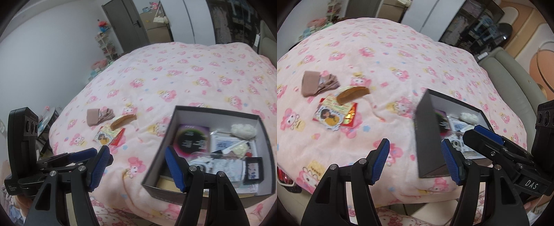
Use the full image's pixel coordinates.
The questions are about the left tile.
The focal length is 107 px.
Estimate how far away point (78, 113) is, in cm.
61.9
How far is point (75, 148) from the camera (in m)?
0.409
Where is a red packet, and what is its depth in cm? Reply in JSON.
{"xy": [117, 139], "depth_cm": 40.6}
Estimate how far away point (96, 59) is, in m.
2.012
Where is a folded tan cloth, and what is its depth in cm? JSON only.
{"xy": [98, 116], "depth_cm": 50.5}
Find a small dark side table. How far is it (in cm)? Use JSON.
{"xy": [46, 125], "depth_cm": 102.9}
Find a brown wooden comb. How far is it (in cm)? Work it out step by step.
Position in the image: (123, 121)
Edges: (110, 126), (135, 114)
Apparent size = √((135 − 110)² + (126 − 114)²) = 28 px
True size ≈ 12.6 cm
Distance from the camera = focal length × true size ÷ apparent size = 107 × 12.6 ÷ 28 = 48.1 cm
